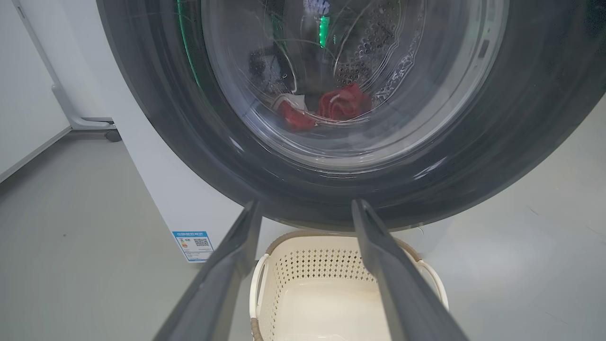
Input: What's the depth to the cream basket near (327, 303)? Give it in inches.
Output: 18.8 in.
Input: What's the z-distance of the spot at (373, 325) from the camera? Give it in inches.
Output: It's roughly 17.0 in from the lens.
Input: What's the distance to the spot at (524, 317) from the camera position? Give it in inches.
Output: 21.3 in from the camera.
Input: the spot at (125, 223) further from lens than the spot at (106, 180)
Return a boolean.
Output: False
Input: What's the range from the camera to the spot at (75, 278)? Give it in inches.
Output: Somewhere near 16.8 in.
